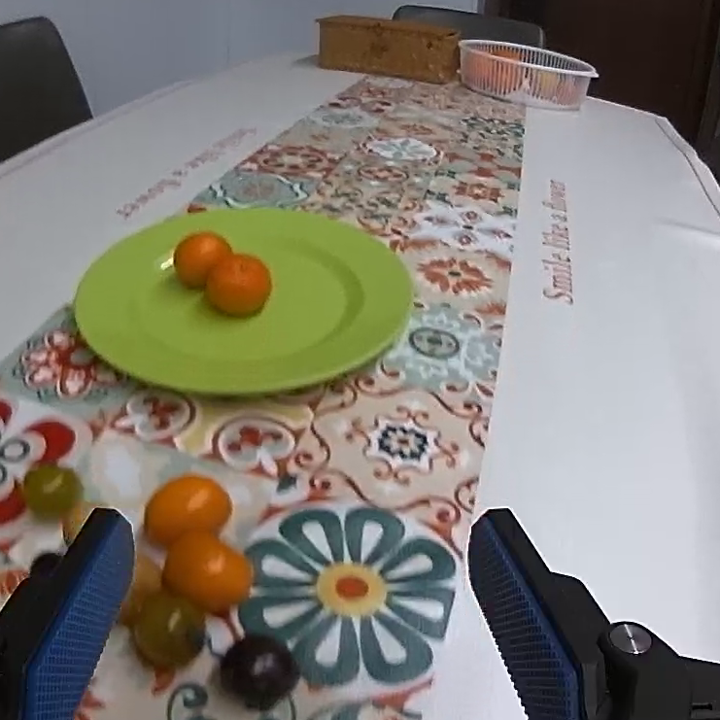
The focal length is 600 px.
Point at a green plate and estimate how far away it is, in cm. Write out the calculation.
Pixel: (338, 304)
Opposite edges: (74, 301), (411, 301)
Apparent size = 411 − 74 = 337 px
Physical size ≈ 21.5 cm
Depth = focal length × physical size / apparent size = 600 × 21.5 / 337 = 38.3 cm
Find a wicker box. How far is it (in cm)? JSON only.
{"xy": [370, 46], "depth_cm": 99.2}
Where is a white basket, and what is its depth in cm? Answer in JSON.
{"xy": [511, 72], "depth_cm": 86.7}
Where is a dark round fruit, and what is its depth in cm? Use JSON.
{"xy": [257, 668], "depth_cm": 18.7}
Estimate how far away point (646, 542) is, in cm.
24.9
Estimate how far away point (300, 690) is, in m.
0.200
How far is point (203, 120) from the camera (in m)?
0.754
